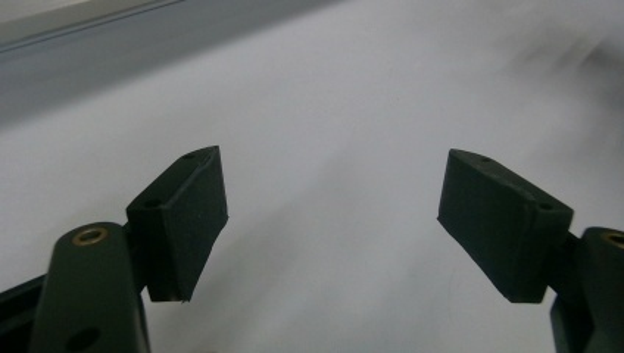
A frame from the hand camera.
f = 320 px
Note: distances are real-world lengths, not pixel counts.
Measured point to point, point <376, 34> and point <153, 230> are 8.3 inches apart.
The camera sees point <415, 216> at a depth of 6.4 inches.
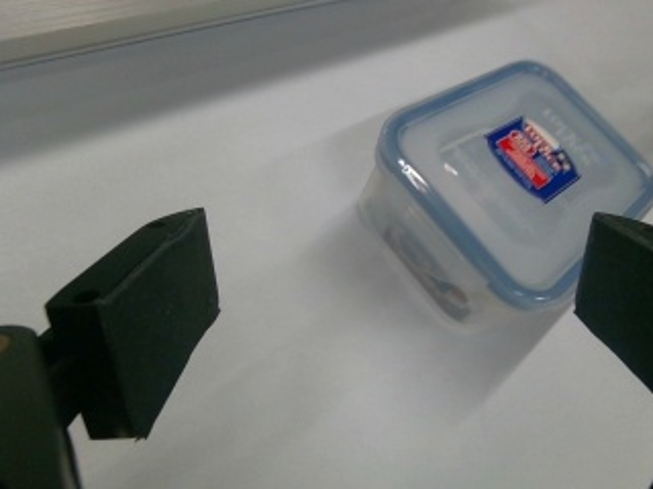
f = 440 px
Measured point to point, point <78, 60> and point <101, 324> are 7.2 inches apart.
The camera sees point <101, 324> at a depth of 2.6 inches.
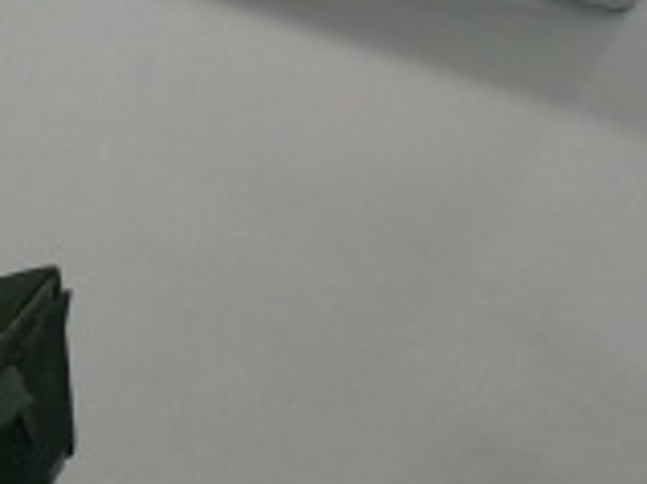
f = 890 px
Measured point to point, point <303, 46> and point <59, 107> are 2.6 inches apart.
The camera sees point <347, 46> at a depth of 9.6 inches.
